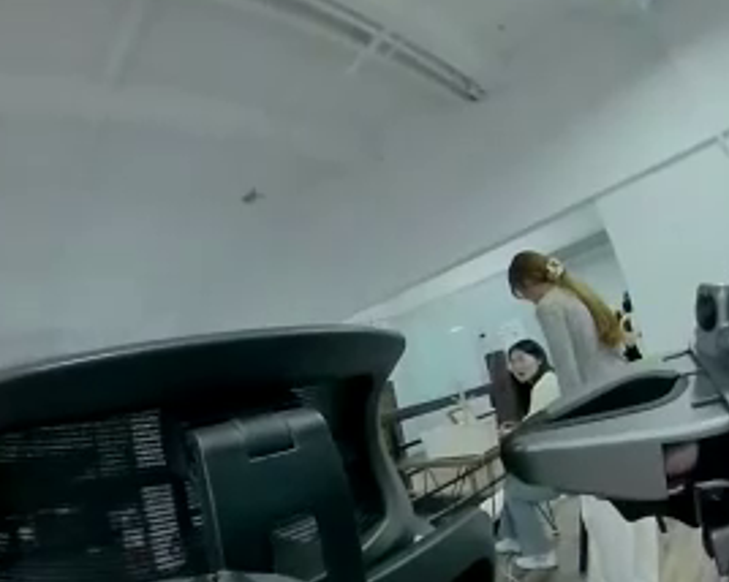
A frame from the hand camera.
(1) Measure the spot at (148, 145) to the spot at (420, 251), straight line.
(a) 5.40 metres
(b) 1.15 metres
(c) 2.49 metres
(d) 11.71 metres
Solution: c
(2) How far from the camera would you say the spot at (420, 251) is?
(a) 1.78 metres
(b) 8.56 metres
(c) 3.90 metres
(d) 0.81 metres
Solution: c
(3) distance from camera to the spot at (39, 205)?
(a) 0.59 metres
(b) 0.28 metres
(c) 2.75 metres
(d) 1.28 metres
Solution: c
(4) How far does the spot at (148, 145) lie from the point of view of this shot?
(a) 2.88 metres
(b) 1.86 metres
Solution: a
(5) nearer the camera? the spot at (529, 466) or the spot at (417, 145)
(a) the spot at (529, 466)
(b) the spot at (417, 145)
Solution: a
